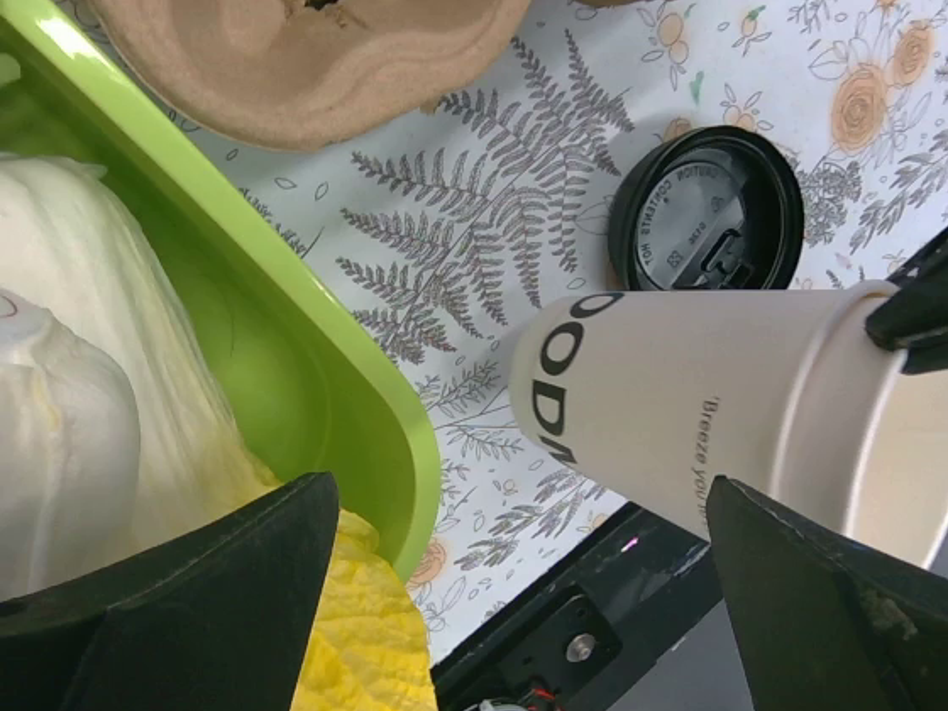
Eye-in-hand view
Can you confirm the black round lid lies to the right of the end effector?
yes
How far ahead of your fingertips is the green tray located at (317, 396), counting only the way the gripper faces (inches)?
3.1
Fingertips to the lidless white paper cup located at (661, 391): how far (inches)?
2.1
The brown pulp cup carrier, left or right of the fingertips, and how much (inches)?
left by 2.6
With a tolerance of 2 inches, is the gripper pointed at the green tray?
no
